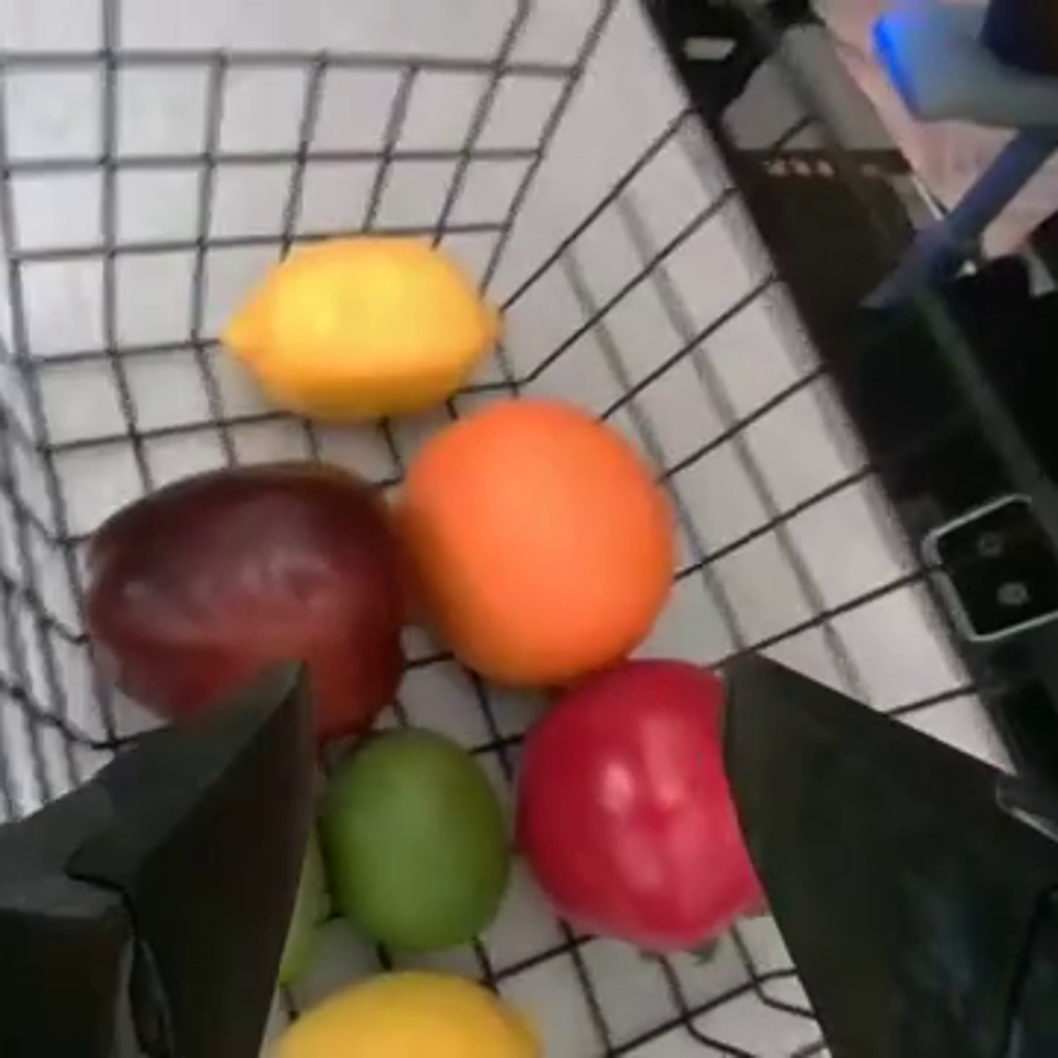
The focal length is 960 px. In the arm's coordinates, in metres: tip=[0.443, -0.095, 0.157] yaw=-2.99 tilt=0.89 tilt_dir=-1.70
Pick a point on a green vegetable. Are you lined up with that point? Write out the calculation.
Green vegetable: pixel (415, 841)
Spot straight below the gripper: (275, 890)
Gap right in the image ≈ 0.024 m
Gap up in the image ≈ 0.006 m
Image right, in the arm's axes = (cos(yaw), sin(yaw)) = (cos(-2.99), sin(-2.99)) = (-0.989, -0.151)
Image up, in the arm's axes = (-sin(yaw), cos(yaw)) = (0.151, -0.989)
Move = gap right * image right + gap up * image up = 0.024 * (-0.989, -0.151) + 0.006 * (0.151, -0.989) = (-0.023, -0.010) m
New position = tip + move = (0.443, -0.095) + (-0.023, -0.010) = (0.420, -0.105) m
Distance to move = sqrt((-0.023)^2 + (-0.010)^2) = 0.025 m
Lined up (within 0.02 m)? 0.025 >= 0.02, so no
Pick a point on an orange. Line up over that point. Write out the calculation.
Orange: pixel (533, 509)
Spot straight below the gripper: (275, 890)
Gap right in the image ≈ 0.043 m
Gap up in the image ≈ 0.078 m
Image right, in the arm's axes = (cos(yaw), sin(yaw)) = (cos(-2.99), sin(-2.99)) = (-0.989, -0.151)
Image up, in the arm's axes = (-sin(yaw), cos(yaw)) = (0.151, -0.989)
Move = gap right * image right + gap up * image up = 0.043 * (-0.989, -0.151) + 0.078 * (0.151, -0.989) = (-0.031, -0.084) m
New position = tip + move = (0.443, -0.095) + (-0.031, -0.084) = (0.412, -0.179) m
Distance to move = sqrt((-0.031)^2 + (-0.084)^2) = 0.090 m
Lined up before the move (within 0.02 m)? 0.090 >= 0.02, so no
